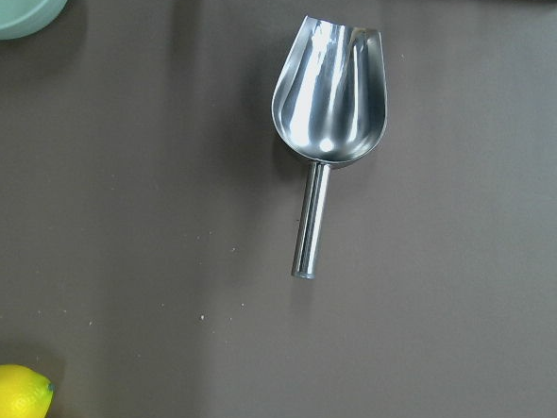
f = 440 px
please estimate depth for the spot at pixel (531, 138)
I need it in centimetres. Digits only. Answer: 40.9
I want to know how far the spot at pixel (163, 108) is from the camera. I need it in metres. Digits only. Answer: 0.401
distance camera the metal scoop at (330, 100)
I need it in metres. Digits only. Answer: 0.387
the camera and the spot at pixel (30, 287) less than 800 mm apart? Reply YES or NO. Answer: YES.
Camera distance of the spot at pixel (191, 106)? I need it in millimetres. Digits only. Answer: 402
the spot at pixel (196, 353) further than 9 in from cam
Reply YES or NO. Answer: YES.
